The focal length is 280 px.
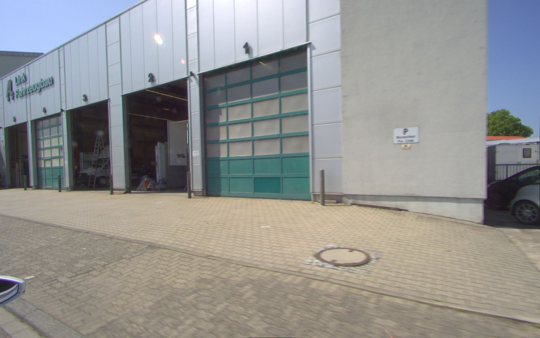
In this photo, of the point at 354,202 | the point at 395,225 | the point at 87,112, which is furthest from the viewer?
the point at 87,112

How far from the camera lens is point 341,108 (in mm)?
8080

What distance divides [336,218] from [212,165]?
6171 millimetres

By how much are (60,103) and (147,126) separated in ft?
56.3

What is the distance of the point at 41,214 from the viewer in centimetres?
882

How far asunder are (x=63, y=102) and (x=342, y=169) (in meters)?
18.1

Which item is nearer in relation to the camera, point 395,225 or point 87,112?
point 395,225

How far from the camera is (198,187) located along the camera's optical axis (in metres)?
11.2

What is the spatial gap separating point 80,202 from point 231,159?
6.38m

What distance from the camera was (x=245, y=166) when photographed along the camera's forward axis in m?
10.2

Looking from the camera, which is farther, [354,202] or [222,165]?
[222,165]

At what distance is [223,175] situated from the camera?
35.3 feet

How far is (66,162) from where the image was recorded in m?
17.2

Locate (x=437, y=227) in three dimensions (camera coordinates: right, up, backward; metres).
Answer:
(3.50, -1.08, -5.79)

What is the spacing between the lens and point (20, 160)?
23.8m

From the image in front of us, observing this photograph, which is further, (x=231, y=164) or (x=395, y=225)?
(x=231, y=164)

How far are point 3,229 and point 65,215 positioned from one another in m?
1.46

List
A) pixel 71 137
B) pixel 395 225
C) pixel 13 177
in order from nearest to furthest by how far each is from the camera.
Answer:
pixel 395 225 < pixel 71 137 < pixel 13 177

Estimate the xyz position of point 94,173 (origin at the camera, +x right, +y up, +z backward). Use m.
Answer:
(-12.60, 0.04, -19.73)

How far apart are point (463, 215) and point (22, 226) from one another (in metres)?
11.1

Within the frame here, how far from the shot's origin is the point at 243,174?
10.3 m

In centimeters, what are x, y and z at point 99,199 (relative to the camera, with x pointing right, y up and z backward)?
(-742, -104, -1198)

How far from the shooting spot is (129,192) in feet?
45.9
